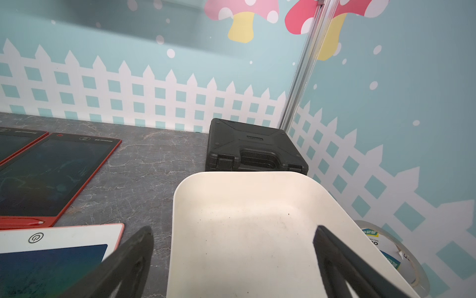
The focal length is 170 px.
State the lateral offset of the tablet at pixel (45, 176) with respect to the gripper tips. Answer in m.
The arm's lateral step to align the jaws with the tablet at pixel (45, 176) is 0.328 m to the left.
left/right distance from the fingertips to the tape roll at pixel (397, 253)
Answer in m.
The left/right gap between the gripper fingers and the tape roll at pixel (397, 253) measures 0.251 m to the right.
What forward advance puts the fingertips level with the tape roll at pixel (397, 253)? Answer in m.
Projected onto the approach axis, the distance from the fingertips to the tape roll at pixel (397, 253) comes to 0.099 m.
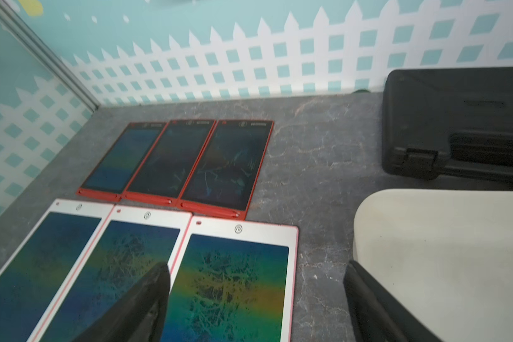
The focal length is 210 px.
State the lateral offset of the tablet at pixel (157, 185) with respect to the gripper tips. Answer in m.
The arm's lateral step to align the jaws with the tablet at pixel (157, 185) is 0.218 m to the left.
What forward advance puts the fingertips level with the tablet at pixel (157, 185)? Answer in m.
Projected onto the approach axis, the distance from the fingertips to the tablet at pixel (157, 185) comes to 0.313 m.
